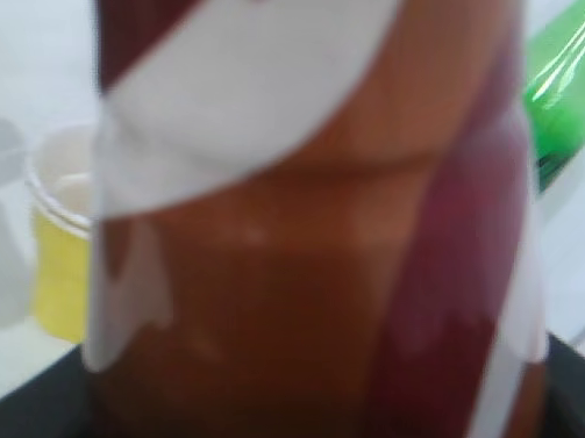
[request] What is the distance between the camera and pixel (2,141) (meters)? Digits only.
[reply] 0.279
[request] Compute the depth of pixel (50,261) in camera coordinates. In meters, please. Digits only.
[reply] 0.195
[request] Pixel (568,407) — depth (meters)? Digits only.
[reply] 0.072
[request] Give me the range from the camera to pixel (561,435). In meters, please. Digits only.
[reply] 0.068
